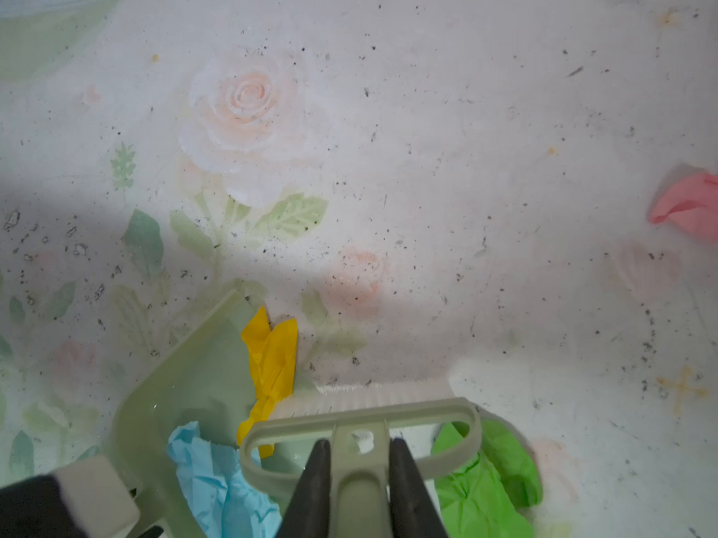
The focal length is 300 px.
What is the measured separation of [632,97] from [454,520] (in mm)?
260

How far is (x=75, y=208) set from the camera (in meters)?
0.240

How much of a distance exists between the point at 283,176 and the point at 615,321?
0.751 feet

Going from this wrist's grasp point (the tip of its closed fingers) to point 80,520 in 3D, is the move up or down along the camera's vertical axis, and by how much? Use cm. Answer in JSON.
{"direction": "down", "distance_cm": 2.1}

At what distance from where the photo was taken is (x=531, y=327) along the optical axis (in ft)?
0.602

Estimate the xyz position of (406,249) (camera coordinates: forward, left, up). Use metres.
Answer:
(0.200, -0.031, 0.011)

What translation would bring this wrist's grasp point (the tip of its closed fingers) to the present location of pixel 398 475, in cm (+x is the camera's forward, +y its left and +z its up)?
(-2.2, -1.0, 0.9)

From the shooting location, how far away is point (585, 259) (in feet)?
0.603

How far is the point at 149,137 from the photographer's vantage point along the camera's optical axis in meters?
0.237

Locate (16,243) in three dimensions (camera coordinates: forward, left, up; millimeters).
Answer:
(244, 274, 19)

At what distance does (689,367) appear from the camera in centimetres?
16.9

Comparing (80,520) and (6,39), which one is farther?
(6,39)

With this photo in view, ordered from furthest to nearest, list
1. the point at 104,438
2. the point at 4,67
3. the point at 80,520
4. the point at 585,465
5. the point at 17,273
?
1. the point at 4,67
2. the point at 17,273
3. the point at 104,438
4. the point at 585,465
5. the point at 80,520

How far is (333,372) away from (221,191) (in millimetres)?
147

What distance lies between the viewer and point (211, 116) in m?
0.232

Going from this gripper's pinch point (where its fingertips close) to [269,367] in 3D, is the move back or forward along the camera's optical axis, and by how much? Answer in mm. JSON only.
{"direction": "forward", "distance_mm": 101}

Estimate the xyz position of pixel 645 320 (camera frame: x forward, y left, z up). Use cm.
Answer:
(17.5, -16.9, -2.9)

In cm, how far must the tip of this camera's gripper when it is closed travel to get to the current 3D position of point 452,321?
11.8

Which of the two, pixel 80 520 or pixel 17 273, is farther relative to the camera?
pixel 17 273

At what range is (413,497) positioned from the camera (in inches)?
2.42

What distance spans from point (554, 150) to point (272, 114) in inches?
7.57

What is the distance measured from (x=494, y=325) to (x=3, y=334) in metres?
0.370

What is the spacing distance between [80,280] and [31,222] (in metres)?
0.066

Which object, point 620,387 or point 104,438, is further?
point 104,438

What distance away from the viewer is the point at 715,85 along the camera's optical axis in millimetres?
186

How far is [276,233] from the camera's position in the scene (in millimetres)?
214

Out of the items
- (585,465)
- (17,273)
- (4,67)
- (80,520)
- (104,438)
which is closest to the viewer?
(80,520)
